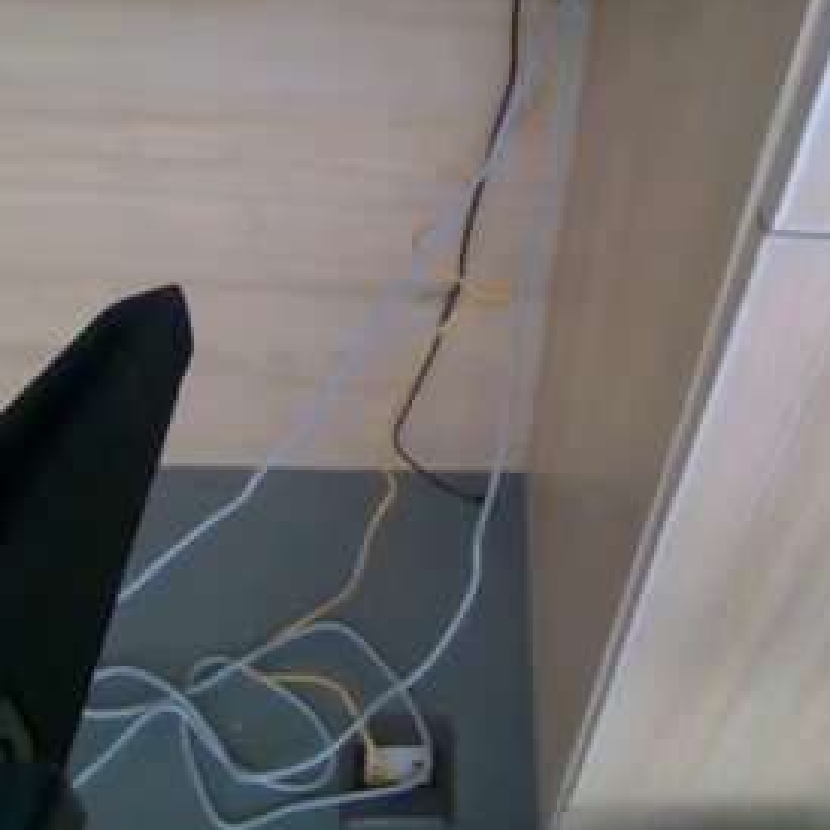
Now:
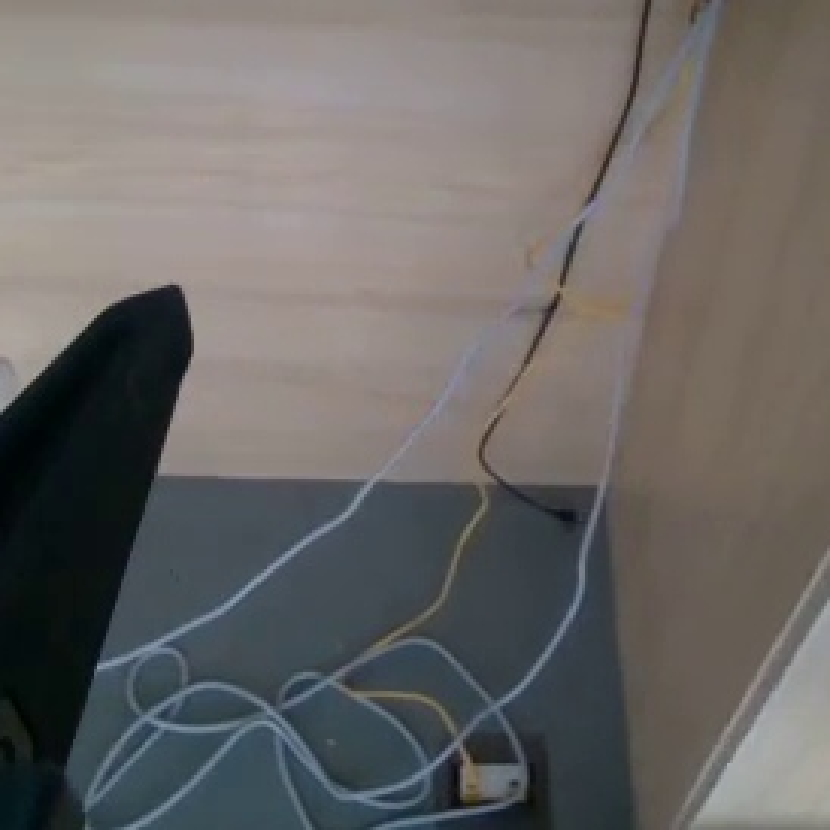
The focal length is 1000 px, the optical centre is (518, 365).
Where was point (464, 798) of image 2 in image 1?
[368, 780]
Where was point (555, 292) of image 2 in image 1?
[453, 276]
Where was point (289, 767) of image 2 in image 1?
[193, 751]
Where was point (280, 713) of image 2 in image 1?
[186, 697]
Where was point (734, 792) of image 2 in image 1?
[606, 768]
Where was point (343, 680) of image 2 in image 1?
[252, 664]
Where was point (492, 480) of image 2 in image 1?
[406, 466]
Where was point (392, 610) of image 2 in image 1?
[305, 596]
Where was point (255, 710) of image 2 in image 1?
[162, 695]
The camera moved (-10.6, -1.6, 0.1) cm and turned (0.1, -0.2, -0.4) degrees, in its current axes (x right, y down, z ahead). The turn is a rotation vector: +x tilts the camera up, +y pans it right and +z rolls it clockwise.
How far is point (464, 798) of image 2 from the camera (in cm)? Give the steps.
In image 1: (368, 780)
Lens distortion: small
With the camera's turn undone = (368, 780) rotated by (-0.1, 0.2, 0.4) degrees = (369, 781)
Shift in x = 369 − 464 = -95 px
Pixels from centre = 369 − 518 = -149 px
Depth = (focal length × move right − pixels from centre × move ahead) ÷ shift = (1000 × (-10.6) − (-149) × 0.1) ÷ (-95) = (-10600 − (-14.9)) ÷ (-95) = -10585.1 ÷ (-95) = 111.4 cm
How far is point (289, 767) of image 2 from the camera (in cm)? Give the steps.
In image 1: (193, 751)
Lens distortion: small
With the camera's turn undone = (193, 751) rotated by (-0.1, 0.2, 0.4) degrees = (194, 750)
Shift in x = 194 − 289 = -95 px
Pixels from centre = 194 − 518 = -324 px
Depth = (focal length × move right − pixels from centre × move ahead) ÷ shift = (1000 × (-10.6) − (-324) × 0.1) ÷ (-95) = (-10600 − (-32.4)) ÷ (-95) = -10567.6 ÷ (-95) = 111.2 cm
